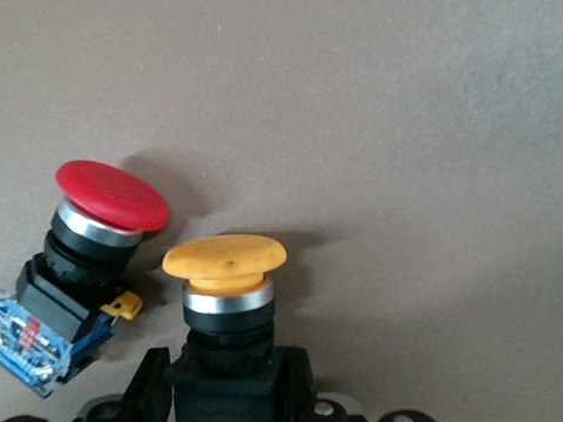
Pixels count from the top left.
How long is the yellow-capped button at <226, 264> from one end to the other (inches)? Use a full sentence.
The estimate for the length of the yellow-capped button at <226, 264> is 1.4 inches.

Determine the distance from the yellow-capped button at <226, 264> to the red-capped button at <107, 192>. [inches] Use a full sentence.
The 3D distance between the yellow-capped button at <226, 264> and the red-capped button at <107, 192> comes to 1.7 inches.

